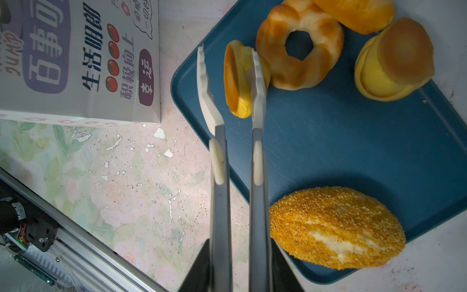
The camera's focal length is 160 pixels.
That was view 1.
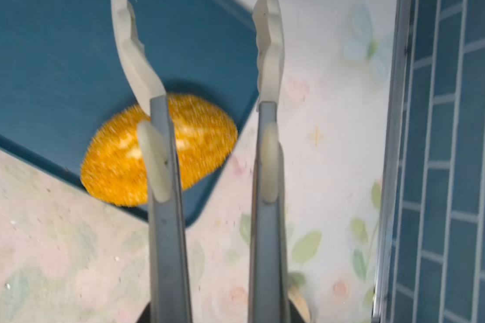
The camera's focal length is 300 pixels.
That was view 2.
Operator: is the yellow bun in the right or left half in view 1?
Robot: Right.
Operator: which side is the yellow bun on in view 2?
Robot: Left.
